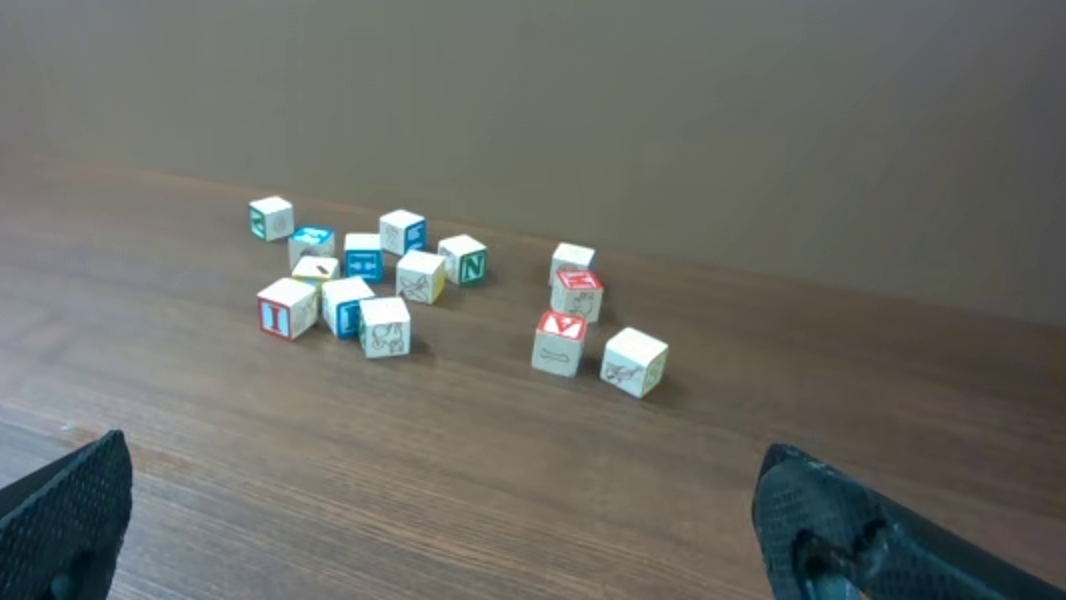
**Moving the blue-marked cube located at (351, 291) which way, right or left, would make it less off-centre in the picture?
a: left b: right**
b: right

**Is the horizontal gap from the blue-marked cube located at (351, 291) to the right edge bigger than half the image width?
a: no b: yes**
b: yes

